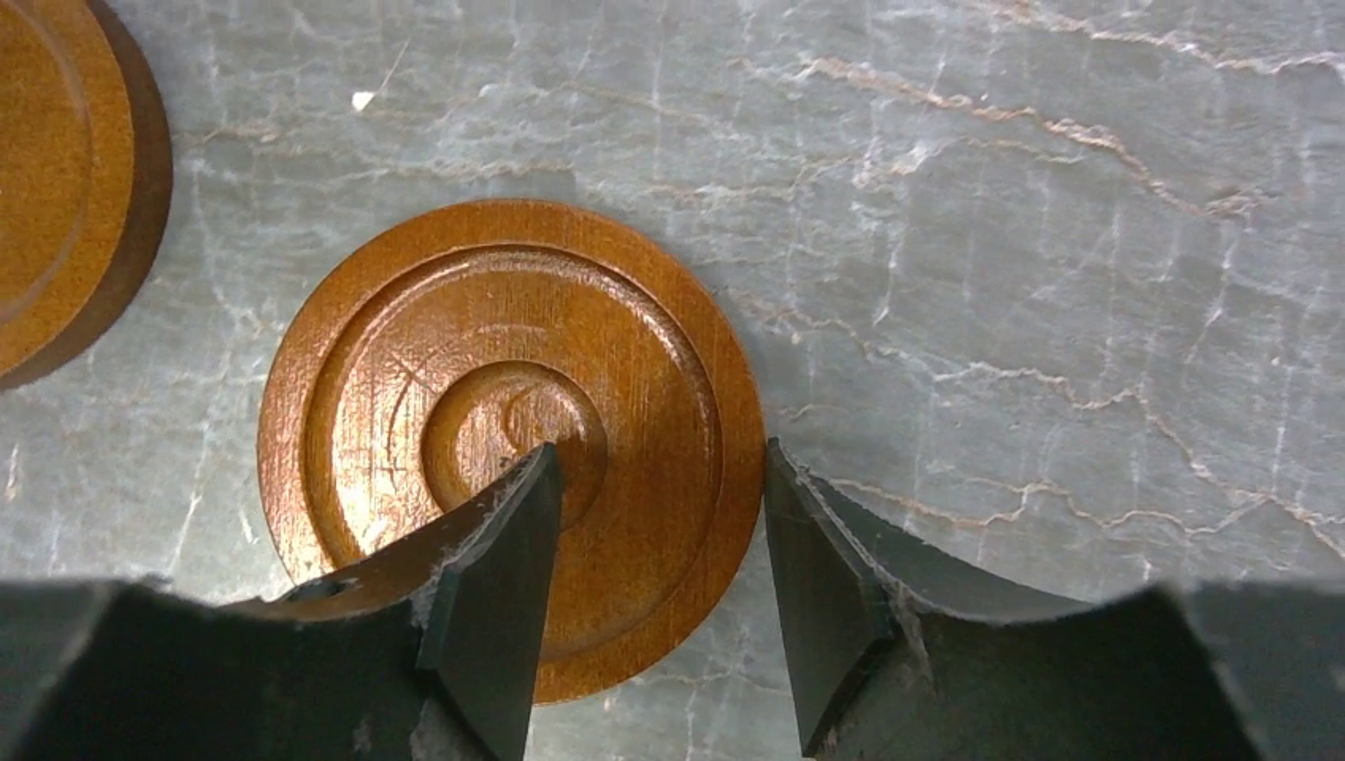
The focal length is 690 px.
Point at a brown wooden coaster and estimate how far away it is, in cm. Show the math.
Location: (506, 332)
Edges: (294, 321), (746, 546)
Apparent size = √((746 - 294)² + (546 - 321)²) = 505 px
Actual size ≈ 11.0 cm
Depth = focal length × actual size / apparent size = 690 × 11.0 / 505 = 15.0 cm
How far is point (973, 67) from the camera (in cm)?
15.7
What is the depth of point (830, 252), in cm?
15.7
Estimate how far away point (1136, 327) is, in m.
0.157
